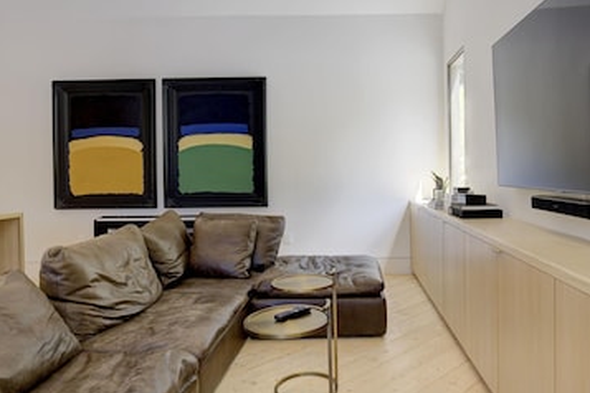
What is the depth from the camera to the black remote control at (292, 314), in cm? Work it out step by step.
Opposite edges: (274, 319), (311, 309)
Physical size across the line of sight ≈ 17.5 cm
Size in the image = √((311 − 274)² + (319 − 309)²) = 38 px
Focal length ≈ 410 px
Depth = focal length × physical size / size in the image = 410 × 17.5 / 38 = 188.8 cm
